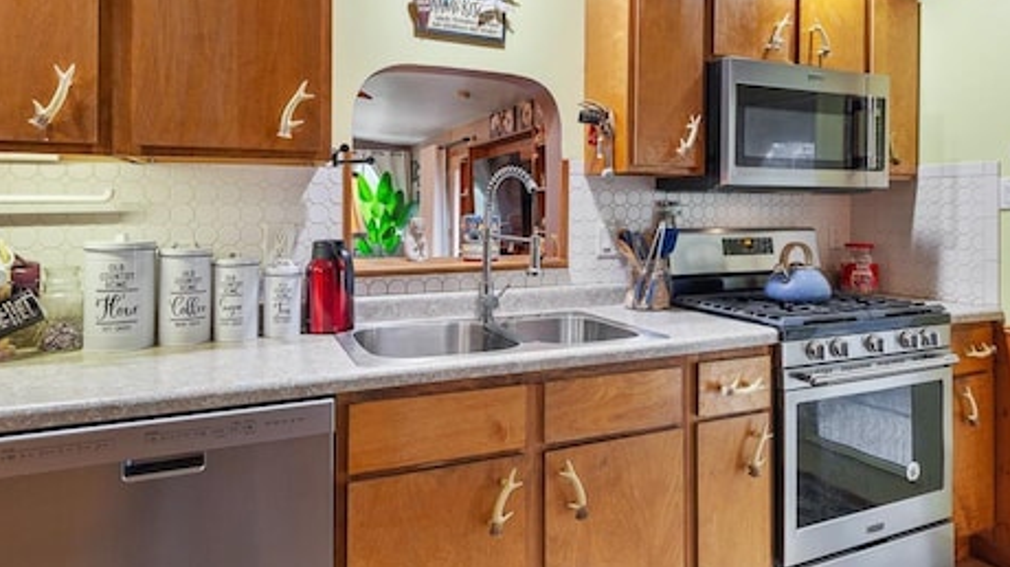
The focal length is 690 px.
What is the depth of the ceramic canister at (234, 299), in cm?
180.3
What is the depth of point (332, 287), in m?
1.95
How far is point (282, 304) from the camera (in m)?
1.86
